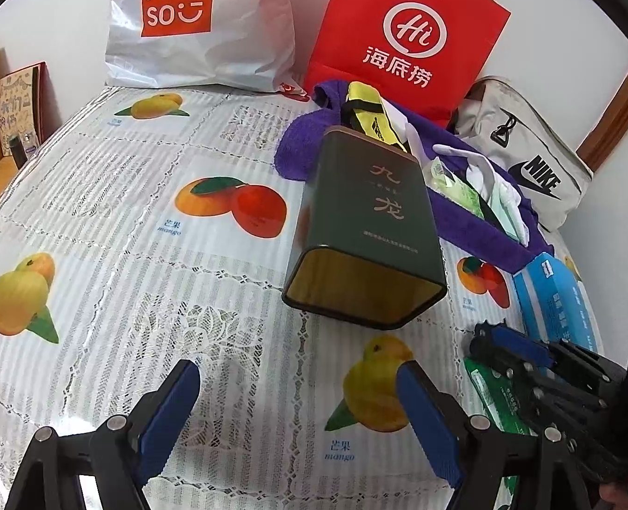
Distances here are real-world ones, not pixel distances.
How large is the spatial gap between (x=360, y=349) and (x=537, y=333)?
212 mm

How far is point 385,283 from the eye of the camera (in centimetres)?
13.9

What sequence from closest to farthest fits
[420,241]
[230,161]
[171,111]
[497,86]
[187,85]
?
1. [420,241]
2. [230,161]
3. [171,111]
4. [187,85]
5. [497,86]

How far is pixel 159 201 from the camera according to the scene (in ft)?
0.60

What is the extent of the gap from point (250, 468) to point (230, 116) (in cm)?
30.9

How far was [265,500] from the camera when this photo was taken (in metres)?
0.10

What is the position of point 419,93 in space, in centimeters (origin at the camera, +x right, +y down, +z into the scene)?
(15.3, -23.7, 34.7)

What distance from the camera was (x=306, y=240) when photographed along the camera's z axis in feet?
0.43

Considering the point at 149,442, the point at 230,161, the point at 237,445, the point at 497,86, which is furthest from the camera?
the point at 497,86

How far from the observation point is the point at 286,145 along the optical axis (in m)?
0.22

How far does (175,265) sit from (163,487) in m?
0.13

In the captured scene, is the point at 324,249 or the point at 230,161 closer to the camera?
the point at 324,249

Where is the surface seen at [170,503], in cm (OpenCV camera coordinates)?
(-6.7, 11.5, 8.3)

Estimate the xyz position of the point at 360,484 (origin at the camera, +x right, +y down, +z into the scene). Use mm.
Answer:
(28, 122, 116)

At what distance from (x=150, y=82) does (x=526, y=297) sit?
0.51m

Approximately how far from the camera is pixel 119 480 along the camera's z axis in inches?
1.51

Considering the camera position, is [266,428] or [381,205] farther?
[381,205]

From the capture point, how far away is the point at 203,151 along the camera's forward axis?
0.23m

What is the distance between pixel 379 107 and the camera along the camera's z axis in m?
0.27

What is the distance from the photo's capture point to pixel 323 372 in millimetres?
152

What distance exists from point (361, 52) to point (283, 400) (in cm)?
40.4

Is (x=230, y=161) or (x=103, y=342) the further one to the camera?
(x=230, y=161)

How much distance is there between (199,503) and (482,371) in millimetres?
213
